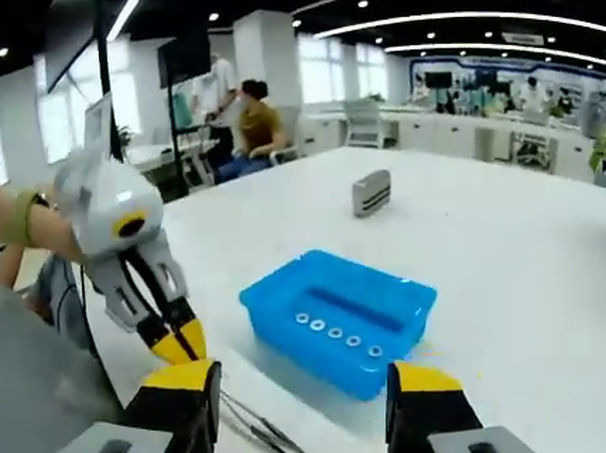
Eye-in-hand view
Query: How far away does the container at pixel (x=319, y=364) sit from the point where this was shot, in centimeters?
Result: 24.1 centimeters
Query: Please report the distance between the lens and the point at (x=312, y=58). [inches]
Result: 192.6 inches
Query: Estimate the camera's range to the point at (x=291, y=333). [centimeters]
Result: 25.2 centimeters
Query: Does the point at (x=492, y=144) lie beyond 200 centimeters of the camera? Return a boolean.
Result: True
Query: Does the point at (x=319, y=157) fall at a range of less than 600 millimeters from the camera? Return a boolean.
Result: False
